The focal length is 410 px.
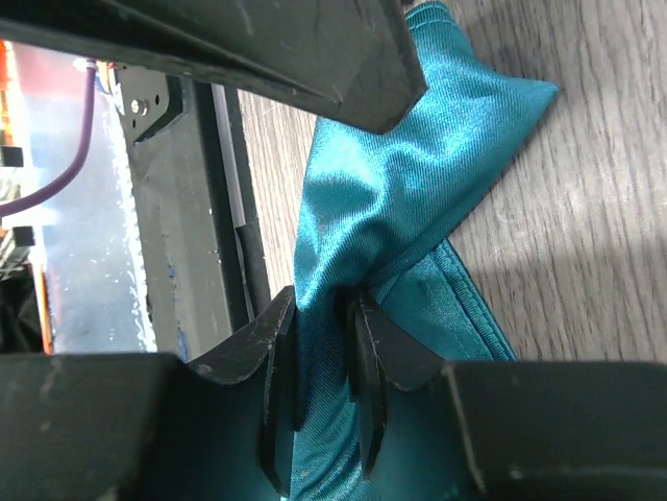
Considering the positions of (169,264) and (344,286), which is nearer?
(344,286)

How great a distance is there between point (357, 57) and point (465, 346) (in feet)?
0.290

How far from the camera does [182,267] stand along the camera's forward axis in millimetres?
256

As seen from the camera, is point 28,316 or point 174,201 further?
point 28,316

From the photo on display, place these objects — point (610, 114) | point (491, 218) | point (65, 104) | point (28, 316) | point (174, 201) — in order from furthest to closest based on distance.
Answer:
point (28, 316) > point (65, 104) > point (174, 201) > point (491, 218) > point (610, 114)

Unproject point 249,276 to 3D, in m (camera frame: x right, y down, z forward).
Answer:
(-0.049, 0.015, 0.234)

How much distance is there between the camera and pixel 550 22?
100mm

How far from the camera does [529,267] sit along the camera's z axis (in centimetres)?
11.0

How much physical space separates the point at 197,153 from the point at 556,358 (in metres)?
0.204

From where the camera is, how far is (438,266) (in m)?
0.123

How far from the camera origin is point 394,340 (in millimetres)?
94

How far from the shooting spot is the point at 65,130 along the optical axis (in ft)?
1.393

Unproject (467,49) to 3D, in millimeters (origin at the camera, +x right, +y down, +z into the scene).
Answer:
(36, -54, 110)

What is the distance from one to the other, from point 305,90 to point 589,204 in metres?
0.074

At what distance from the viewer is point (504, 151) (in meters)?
0.103

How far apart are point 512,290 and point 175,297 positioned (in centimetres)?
21.8

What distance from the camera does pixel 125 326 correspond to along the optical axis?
13.40 inches

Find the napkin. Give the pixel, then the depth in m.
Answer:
(417, 157), 0.106 m
